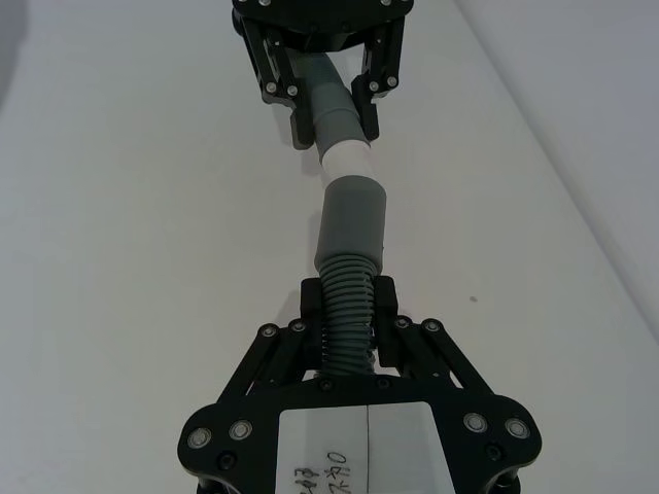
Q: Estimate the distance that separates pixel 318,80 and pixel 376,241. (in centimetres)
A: 7.8
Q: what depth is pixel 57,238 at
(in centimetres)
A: 25.9
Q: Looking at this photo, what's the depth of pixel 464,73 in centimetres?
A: 43.2
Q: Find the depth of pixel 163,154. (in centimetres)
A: 28.9
